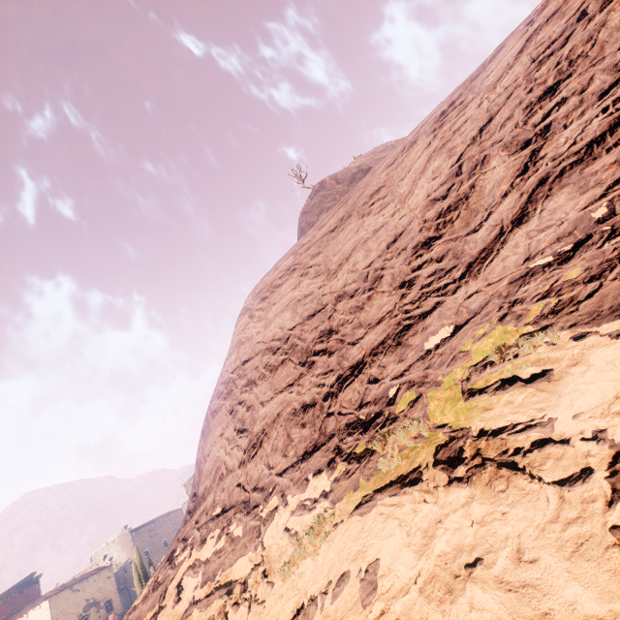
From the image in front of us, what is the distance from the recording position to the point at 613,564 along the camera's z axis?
115cm

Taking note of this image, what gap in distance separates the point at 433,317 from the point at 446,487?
290 cm

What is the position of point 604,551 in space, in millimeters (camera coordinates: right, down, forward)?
(1135, 933, 1196)

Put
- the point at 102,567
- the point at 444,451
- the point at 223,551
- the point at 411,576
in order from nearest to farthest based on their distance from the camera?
the point at 411,576 < the point at 444,451 < the point at 223,551 < the point at 102,567

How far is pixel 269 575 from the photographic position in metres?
3.36

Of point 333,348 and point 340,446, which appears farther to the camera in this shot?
point 333,348

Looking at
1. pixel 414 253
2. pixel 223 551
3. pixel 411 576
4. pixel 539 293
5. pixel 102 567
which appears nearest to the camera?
pixel 411 576

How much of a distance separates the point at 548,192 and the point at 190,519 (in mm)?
10238

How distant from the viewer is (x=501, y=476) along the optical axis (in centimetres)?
188

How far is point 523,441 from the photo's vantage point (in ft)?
6.45

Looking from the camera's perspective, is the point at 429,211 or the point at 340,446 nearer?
the point at 340,446

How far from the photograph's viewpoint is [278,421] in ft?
22.2

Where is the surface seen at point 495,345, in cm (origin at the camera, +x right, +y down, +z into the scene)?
(188, 36, 313)

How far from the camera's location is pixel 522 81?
242 inches

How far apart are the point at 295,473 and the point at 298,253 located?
987cm

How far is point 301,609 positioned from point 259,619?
68 centimetres

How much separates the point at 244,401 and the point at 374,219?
6.52 m

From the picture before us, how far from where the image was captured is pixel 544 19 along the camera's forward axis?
684 cm

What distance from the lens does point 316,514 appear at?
12.1ft

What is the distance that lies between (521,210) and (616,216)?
1615 millimetres

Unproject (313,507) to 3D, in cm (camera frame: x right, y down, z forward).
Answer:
(4, 249, 392)

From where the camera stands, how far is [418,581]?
1.76 m

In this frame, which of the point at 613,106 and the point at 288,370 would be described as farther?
the point at 288,370
